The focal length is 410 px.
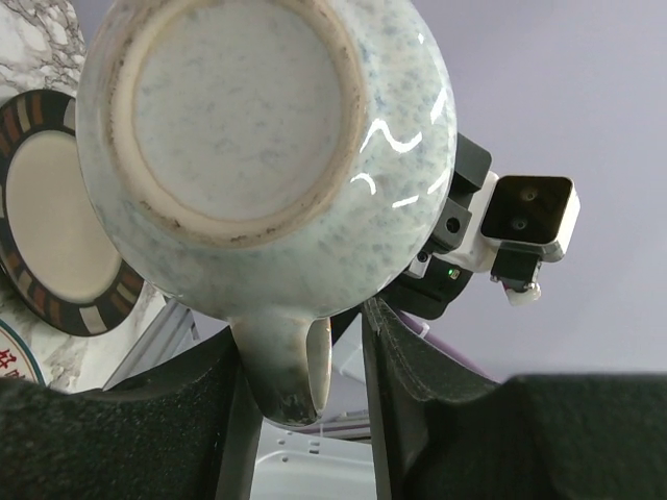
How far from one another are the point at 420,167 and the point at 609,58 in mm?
568

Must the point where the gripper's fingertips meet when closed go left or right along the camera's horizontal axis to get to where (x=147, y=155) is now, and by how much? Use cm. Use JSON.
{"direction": "left", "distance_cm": 2.9}

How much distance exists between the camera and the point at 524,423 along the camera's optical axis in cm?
3.1

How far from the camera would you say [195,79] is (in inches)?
3.03

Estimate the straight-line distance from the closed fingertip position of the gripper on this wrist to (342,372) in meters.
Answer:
0.171

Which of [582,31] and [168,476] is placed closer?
[168,476]

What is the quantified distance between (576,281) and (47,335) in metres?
0.666

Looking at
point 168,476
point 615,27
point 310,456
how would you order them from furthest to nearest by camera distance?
point 615,27 > point 310,456 > point 168,476

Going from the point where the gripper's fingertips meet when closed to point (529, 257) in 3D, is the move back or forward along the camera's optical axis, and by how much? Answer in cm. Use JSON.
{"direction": "forward", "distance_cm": 6.8}

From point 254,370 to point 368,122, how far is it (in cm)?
6.1

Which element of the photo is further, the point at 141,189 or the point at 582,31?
the point at 582,31

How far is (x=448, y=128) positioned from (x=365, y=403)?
2.246 feet

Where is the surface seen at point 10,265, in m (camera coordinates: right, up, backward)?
(-0.236, -0.007, -0.292)

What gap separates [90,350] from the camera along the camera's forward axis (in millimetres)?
401

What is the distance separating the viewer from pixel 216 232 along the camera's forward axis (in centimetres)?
7.6

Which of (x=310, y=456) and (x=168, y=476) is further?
(x=310, y=456)

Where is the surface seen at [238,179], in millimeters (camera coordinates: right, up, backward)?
(-19, 14, -77)

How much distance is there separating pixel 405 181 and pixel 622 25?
0.580m

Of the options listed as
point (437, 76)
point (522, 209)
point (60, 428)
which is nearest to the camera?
point (60, 428)

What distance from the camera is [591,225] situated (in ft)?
1.896

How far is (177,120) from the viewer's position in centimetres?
7.7

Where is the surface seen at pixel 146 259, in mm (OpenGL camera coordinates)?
(-39, -1, -83)

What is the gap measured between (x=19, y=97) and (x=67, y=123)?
6.2cm

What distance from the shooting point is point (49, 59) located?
39.0cm

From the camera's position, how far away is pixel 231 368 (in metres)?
0.091

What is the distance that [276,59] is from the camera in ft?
0.251

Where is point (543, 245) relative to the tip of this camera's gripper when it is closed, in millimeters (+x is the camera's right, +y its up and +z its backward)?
(113, 24, -58)
